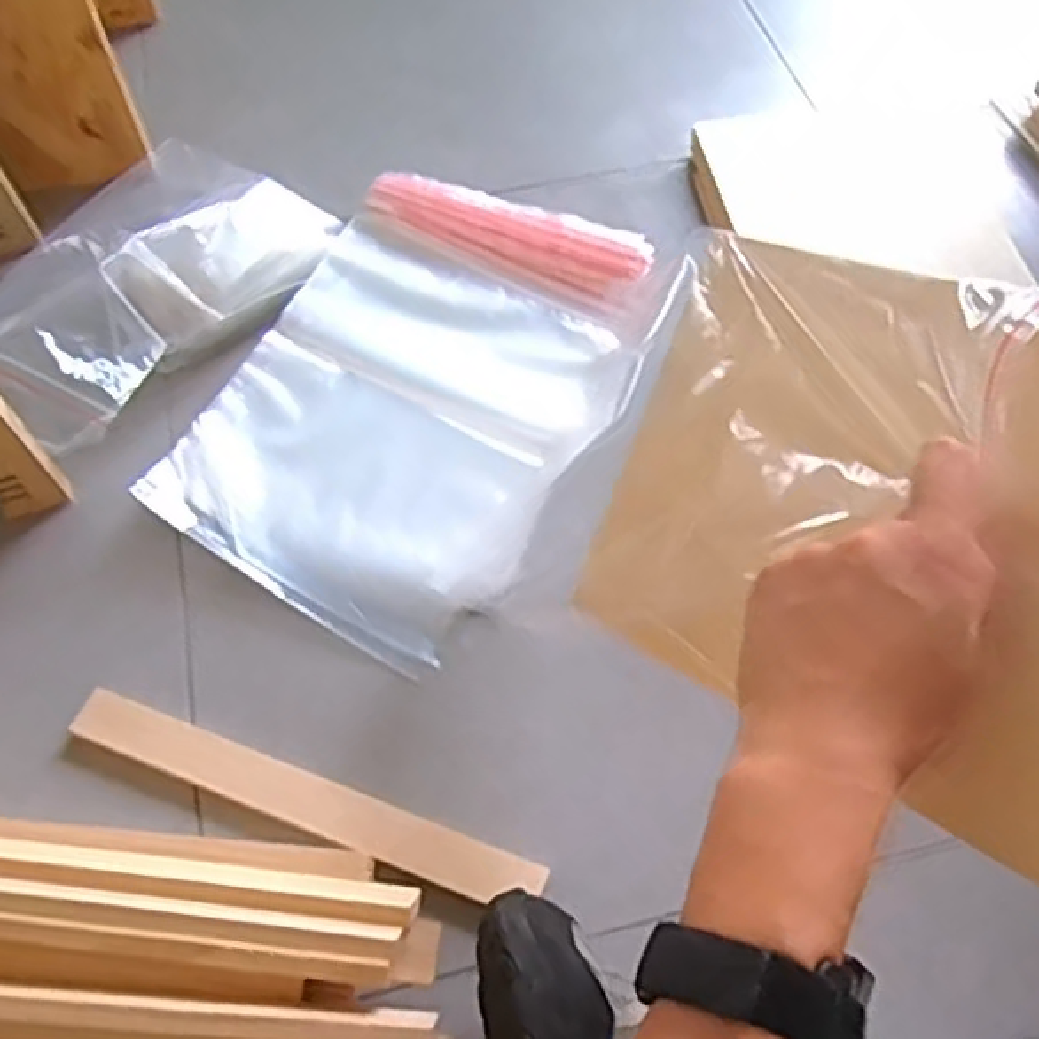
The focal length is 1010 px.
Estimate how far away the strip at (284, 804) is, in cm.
59.1
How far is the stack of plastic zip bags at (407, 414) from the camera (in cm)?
74.4
